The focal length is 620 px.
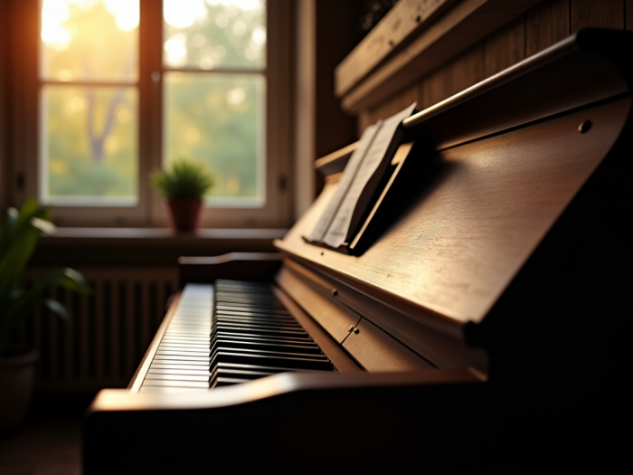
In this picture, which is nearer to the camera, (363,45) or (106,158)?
(363,45)

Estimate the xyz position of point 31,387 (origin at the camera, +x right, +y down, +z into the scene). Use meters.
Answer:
(-1.21, 0.64, 2.63)

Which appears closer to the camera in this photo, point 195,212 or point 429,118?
point 429,118

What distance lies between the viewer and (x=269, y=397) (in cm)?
59

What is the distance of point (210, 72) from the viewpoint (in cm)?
336

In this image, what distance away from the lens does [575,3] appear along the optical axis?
111 cm

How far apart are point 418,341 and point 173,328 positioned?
2.27ft

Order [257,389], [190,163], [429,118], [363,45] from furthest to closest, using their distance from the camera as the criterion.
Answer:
1. [190,163]
2. [363,45]
3. [429,118]
4. [257,389]

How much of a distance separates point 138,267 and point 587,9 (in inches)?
95.0

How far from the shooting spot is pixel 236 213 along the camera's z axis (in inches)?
133

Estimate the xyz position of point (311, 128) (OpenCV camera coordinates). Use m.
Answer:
(-0.02, -0.51, 2.89)

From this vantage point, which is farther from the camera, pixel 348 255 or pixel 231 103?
pixel 231 103

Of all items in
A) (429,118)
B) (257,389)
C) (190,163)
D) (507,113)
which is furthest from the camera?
(190,163)

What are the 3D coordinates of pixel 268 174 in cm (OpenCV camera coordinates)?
(-27, -35, 342)

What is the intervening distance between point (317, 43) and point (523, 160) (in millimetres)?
2202

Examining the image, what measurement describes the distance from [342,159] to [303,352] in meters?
0.99

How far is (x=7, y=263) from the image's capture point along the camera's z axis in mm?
2512

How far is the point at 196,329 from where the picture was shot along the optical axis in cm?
133

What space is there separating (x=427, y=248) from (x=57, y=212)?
9.31 feet

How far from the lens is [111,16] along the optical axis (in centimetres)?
331

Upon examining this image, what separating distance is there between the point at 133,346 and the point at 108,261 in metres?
0.44

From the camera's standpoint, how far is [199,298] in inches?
71.6

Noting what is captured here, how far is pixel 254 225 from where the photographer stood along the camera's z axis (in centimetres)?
339
